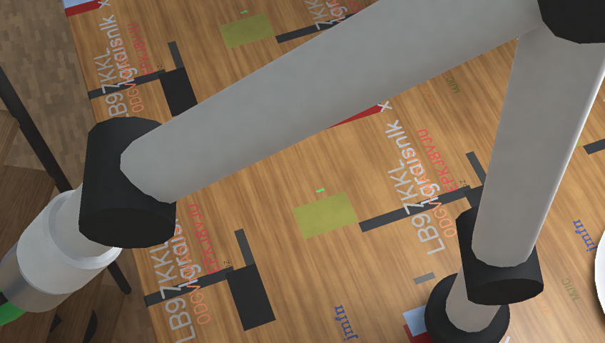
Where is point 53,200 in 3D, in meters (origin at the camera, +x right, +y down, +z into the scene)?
(-0.171, 0.020, 0.520)

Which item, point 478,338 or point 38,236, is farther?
point 478,338

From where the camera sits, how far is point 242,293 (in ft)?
2.467

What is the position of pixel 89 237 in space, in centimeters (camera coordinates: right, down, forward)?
(-13.1, 4.1, 46.8)

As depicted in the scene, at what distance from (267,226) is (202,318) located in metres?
0.116

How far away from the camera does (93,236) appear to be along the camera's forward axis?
46.7cm

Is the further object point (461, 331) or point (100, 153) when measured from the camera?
point (461, 331)

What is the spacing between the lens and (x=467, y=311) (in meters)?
0.655

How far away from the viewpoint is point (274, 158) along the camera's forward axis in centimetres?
82.8

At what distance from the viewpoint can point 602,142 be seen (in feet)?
2.727

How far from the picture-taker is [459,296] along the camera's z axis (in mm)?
649

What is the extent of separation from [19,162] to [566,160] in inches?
61.87

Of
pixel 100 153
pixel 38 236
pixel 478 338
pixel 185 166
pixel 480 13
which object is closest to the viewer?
pixel 480 13

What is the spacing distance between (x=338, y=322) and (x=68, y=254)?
1.022 feet

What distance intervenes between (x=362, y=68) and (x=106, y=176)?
17.9 centimetres

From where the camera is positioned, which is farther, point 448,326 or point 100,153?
point 448,326

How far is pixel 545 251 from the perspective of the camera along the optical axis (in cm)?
76.9

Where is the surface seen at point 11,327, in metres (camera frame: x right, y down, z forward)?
(-0.468, 0.251, 1.223)

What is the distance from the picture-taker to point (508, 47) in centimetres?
89.7

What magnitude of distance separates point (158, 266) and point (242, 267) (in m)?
0.085

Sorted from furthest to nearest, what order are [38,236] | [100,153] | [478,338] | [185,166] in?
[478,338]
[38,236]
[100,153]
[185,166]

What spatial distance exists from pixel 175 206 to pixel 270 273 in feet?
1.017

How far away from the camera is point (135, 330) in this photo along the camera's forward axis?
1574 mm
